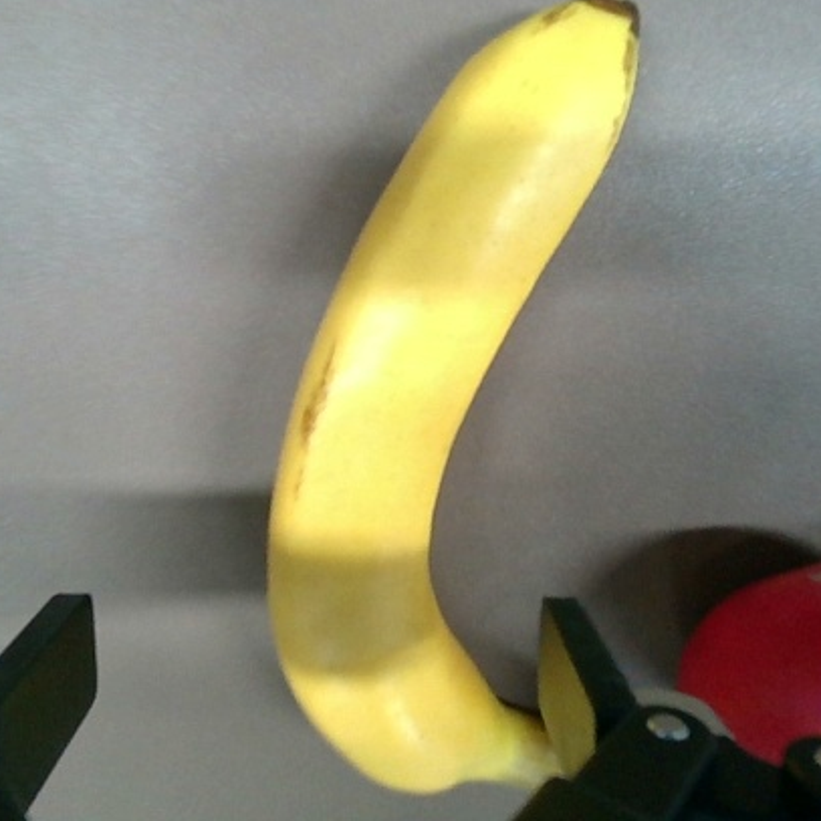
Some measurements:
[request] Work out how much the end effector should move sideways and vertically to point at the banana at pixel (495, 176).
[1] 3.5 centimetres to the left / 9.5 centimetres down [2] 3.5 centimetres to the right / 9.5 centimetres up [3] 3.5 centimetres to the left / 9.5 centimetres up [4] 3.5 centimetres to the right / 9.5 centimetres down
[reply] [2]
